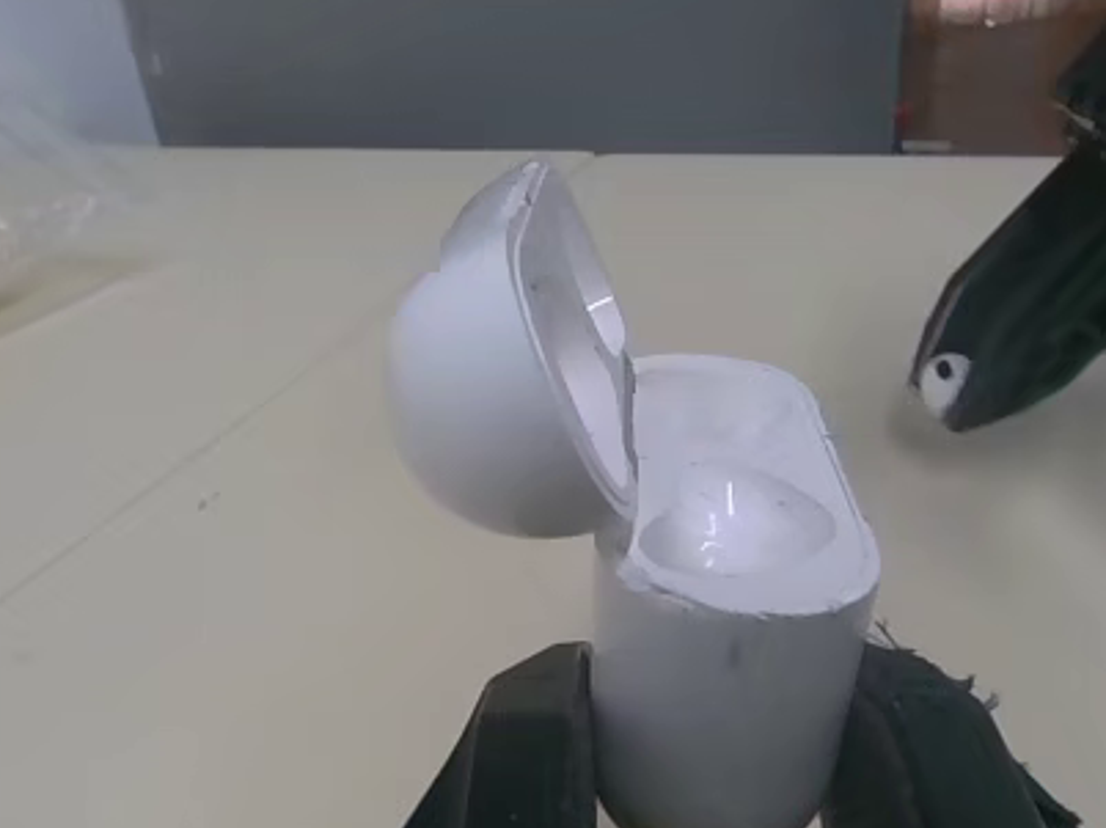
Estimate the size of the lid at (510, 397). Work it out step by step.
Physical span ≈ 2.7 cm
Edges: (504, 178), (514, 532)
Span in the image = √((514 − 504)² + (532 − 178)²) = 354 px
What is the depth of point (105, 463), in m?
0.334
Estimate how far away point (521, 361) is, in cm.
7.0
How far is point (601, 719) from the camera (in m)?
0.084
